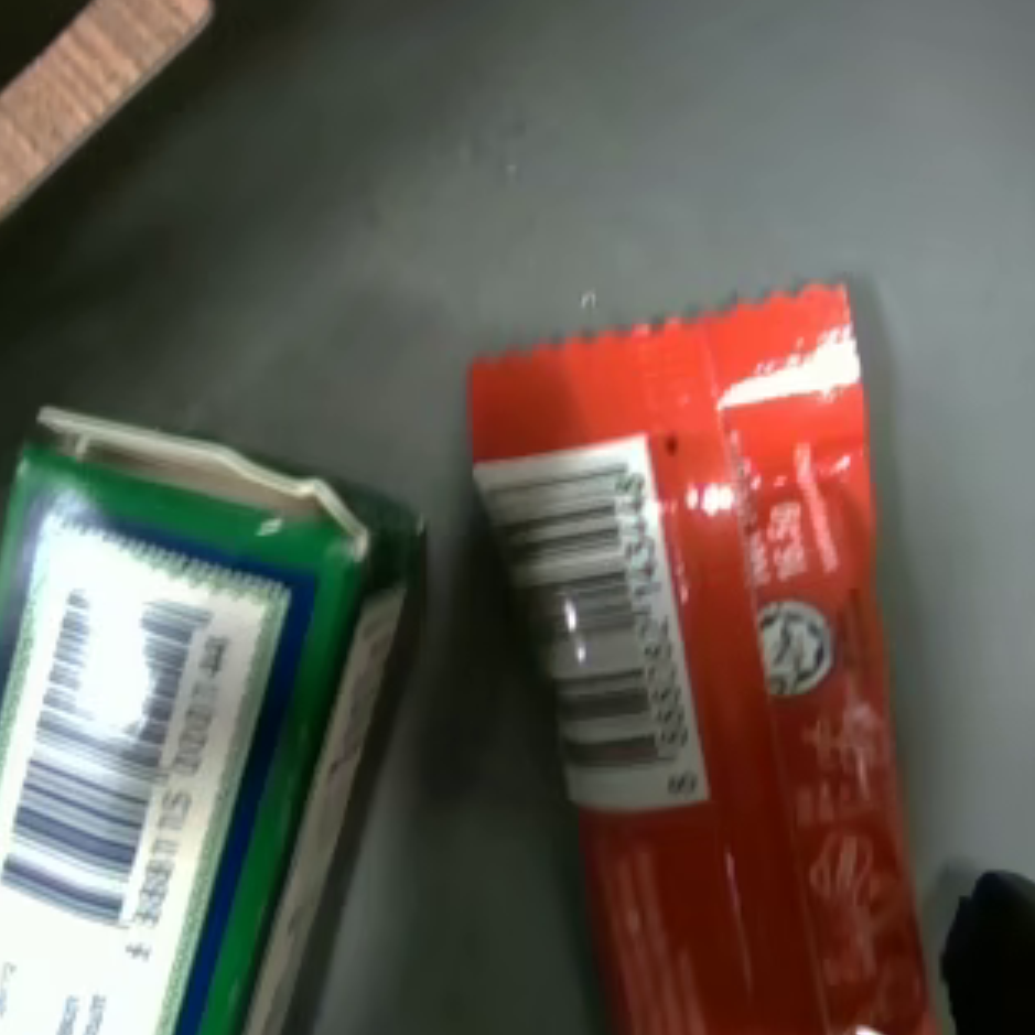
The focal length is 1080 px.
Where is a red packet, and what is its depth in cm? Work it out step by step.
Location: (666, 434)
Opposite edges: (563, 754), (888, 714)
Apparent size = √((888 - 563)² + (754 - 714)²) = 327 px
Real size ≈ 2.9 cm
Distance = focal length × real size / apparent size = 1080 × 2.9 / 327 = 9.6 cm
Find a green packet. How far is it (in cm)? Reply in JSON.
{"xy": [196, 629], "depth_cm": 7.6}
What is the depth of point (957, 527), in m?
0.102
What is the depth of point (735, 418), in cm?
9.5
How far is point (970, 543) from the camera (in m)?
0.102
